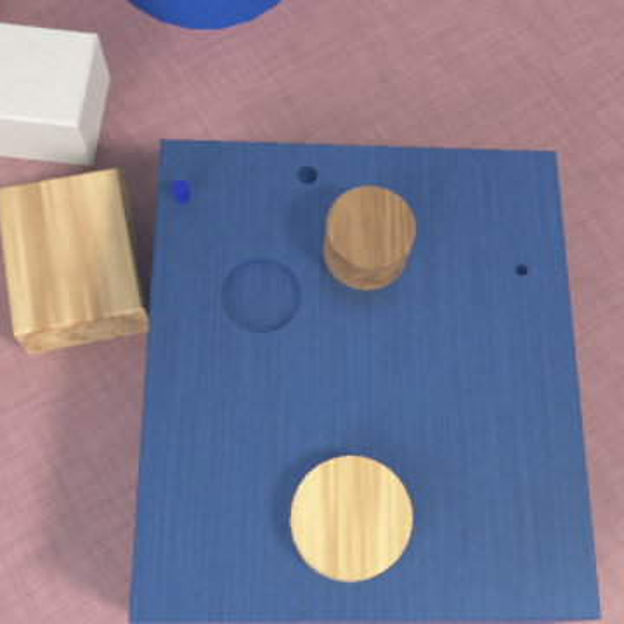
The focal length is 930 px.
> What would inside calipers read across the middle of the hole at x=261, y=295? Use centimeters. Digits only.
2.5
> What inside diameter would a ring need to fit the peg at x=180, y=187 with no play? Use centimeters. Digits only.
0.5
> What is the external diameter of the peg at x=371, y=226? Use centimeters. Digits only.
2.7
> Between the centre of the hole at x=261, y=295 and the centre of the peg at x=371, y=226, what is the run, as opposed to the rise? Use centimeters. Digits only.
3.7
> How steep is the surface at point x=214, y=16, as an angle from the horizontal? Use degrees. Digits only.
90
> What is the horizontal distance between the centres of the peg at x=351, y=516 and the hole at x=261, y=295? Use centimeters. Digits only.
7.5
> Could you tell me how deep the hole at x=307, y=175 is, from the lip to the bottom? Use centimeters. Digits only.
0.5
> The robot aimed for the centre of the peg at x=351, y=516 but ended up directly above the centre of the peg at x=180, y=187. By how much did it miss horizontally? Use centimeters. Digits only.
11.7
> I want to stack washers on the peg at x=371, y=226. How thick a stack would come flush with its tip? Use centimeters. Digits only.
1.9
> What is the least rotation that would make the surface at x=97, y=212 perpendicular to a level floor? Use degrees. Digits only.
90
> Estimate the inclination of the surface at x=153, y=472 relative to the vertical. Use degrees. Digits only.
90
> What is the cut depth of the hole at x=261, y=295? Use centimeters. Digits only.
0.4
